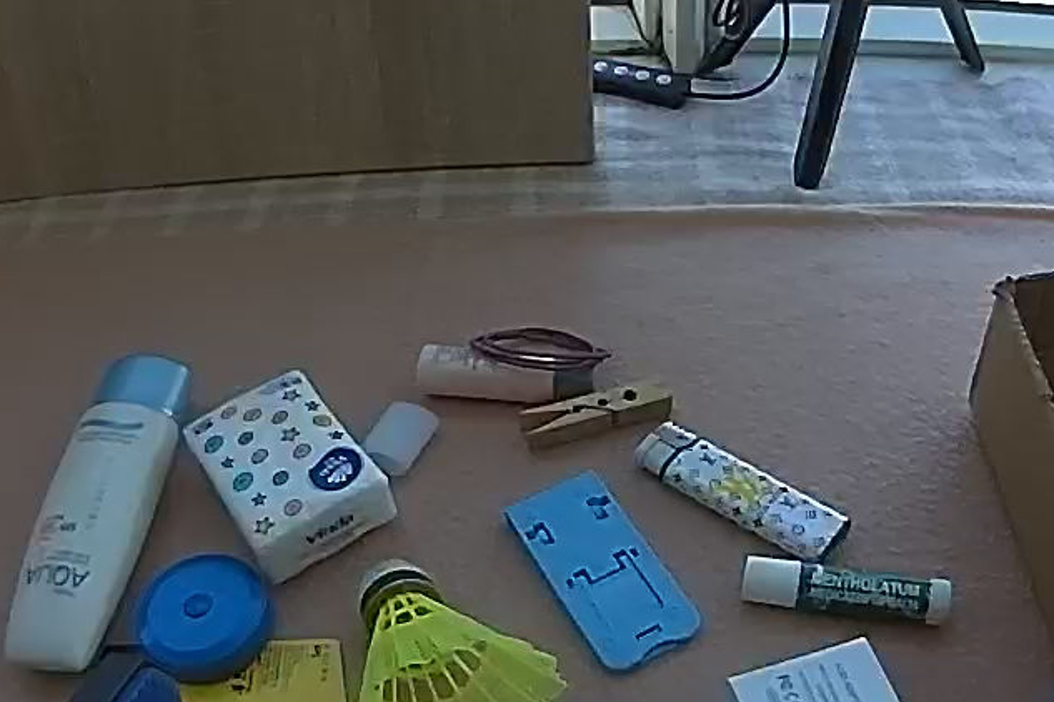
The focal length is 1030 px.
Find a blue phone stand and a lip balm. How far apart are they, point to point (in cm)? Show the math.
Blue phone stand: pixel (601, 573), depth ≈ 34.7 cm
Lip balm: pixel (850, 591), depth ≈ 32.8 cm
Gap in the image plane ≈ 8.2 cm
Depth gap = 34.7 - 32.8 = 1.9 cm
Straight-line distance = √(gap in the image plane² + depth gap²) = √(8.2² + 1.9²) = 8.4 cm
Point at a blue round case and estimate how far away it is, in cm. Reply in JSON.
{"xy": [208, 617], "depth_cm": 32.6}
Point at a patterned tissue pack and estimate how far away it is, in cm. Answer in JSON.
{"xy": [295, 469], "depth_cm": 35.4}
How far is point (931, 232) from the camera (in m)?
0.489
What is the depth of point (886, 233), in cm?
48.9
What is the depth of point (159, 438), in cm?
37.7
